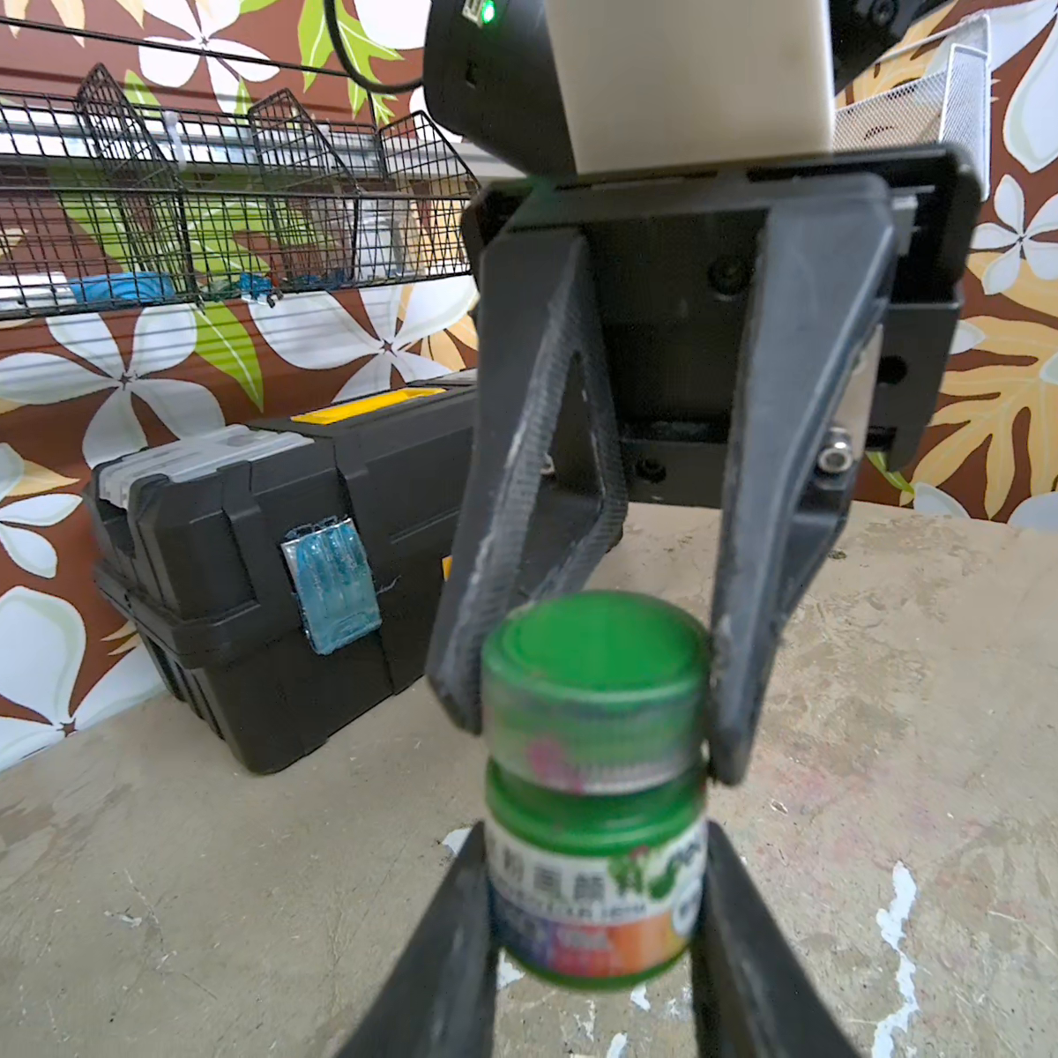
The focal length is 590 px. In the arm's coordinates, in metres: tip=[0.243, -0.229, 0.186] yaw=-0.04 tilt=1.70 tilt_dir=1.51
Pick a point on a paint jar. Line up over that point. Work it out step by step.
Paint jar: pixel (589, 904)
Where the gripper would land: (602, 856)
Gap right in the image ≈ 0.000 m
Gap up in the image ≈ -0.022 m
Image right, in the arm's axes = (cos(yaw), sin(yaw)) = (cos(-0.04), sin(-0.04)) = (0.999, -0.040)
Image up, in the arm's axes = (-sin(yaw), cos(yaw)) = (0.040, 0.999)
Move = gap right × image right + gap up × image up = 0.000 × (0.999, -0.040) + (-0.022) × (0.040, 0.999) = (-0.001, -0.022) m
Goal = tip + move = (0.243, -0.229) + (-0.001, -0.022) = (0.242, -0.251) m
Length of the move = √((-0.001)² + (-0.022)²) = 0.022 m
Lined up before moving (within 0.02 m)? 0.022 ≥ 0.02, so no
